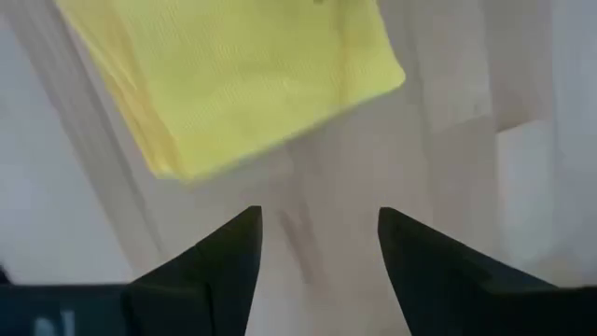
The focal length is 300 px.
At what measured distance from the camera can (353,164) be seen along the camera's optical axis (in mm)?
200

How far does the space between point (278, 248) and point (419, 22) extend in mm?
170

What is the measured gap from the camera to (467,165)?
0.212m

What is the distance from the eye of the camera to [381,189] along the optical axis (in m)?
0.207

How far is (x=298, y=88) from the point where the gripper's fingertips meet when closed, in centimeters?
8.1

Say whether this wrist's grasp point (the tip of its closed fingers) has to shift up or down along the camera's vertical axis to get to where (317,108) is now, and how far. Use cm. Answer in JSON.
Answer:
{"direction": "up", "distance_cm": 5.0}

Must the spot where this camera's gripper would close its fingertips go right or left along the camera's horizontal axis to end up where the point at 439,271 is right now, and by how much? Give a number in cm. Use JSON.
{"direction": "right", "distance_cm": 2.3}

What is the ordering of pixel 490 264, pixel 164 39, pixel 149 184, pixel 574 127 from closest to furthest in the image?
pixel 490 264 < pixel 164 39 < pixel 149 184 < pixel 574 127

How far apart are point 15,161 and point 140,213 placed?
0.239ft

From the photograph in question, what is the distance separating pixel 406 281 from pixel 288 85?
112 mm

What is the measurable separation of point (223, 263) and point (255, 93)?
11.2 cm

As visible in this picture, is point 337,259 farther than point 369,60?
Yes

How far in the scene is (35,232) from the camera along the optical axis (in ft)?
0.601

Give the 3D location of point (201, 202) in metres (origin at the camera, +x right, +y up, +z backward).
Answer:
(-0.061, -0.022, -0.192)

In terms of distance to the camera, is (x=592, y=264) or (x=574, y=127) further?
(x=592, y=264)

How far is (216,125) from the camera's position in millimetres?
159

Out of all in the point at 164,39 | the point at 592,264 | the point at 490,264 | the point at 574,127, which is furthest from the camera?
the point at 592,264

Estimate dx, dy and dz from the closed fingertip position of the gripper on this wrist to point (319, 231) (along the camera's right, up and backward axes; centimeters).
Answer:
(0.5, -2.6, -10.0)

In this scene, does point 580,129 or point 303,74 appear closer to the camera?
point 303,74

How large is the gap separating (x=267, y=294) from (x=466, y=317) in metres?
0.175

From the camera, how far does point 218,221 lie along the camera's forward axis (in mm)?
197

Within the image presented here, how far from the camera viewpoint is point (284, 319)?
0.732 ft

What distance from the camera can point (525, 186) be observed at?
223mm

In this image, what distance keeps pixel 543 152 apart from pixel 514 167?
2.4 cm

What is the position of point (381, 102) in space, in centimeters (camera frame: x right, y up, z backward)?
(5.4, 4.1, -19.2)

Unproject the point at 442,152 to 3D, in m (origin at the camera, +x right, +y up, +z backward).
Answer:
(0.100, 0.010, -0.207)

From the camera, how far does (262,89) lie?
0.159 m
